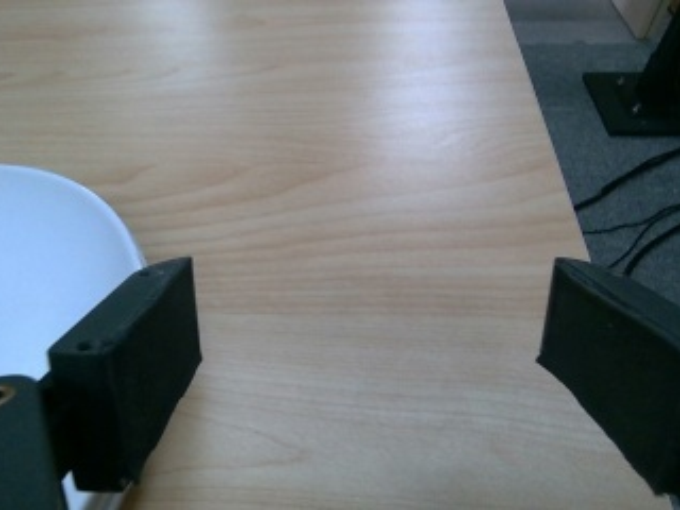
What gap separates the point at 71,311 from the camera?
175 millimetres

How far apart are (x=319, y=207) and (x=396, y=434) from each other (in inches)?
4.09

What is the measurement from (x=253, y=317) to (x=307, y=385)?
0.035 meters

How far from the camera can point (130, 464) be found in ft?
0.217

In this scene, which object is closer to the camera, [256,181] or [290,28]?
[256,181]

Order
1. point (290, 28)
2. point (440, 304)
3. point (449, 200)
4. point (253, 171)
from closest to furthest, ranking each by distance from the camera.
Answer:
point (440, 304)
point (449, 200)
point (253, 171)
point (290, 28)

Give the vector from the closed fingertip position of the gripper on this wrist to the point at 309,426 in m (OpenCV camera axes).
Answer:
(-0.017, 0.048, 0.034)

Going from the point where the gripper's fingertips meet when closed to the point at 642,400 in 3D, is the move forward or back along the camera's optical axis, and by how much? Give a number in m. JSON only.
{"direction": "back", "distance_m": 0.043}

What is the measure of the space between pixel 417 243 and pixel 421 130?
0.247ft

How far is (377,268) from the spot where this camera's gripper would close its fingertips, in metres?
0.072

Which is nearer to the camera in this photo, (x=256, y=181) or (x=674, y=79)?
(x=256, y=181)

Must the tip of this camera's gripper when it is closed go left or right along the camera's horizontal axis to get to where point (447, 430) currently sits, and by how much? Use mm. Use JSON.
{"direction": "right", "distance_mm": 26}

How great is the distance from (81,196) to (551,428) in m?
0.186

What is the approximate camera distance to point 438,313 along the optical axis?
16.9 cm

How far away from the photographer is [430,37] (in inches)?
11.67

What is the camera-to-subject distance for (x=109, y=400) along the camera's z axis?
63 millimetres

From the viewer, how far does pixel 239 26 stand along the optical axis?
1.068 ft

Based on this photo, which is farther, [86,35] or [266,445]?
[86,35]

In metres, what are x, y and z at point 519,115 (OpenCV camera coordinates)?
(0.092, -0.072, 0.238)

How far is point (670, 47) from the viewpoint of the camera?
1138 millimetres

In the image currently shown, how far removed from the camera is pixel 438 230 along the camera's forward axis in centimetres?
19.4

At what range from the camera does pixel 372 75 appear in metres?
0.272

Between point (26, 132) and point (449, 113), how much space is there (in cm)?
23.9

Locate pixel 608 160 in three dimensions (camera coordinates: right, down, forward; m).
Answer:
(0.662, -0.233, 1.141)

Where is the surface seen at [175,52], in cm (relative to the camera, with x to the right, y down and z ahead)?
(-11.1, -13.7, 30.9)

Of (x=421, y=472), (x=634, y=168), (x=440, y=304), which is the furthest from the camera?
(x=634, y=168)
